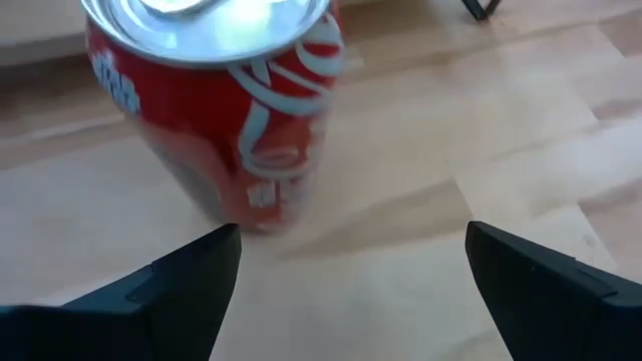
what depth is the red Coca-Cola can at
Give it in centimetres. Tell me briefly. 7.5 centimetres, roughly.
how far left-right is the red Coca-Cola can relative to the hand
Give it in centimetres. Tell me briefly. Probably 3.5 centimetres to the left.
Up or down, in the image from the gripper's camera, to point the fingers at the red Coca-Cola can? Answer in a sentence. Shift up, then it points at the red Coca-Cola can.
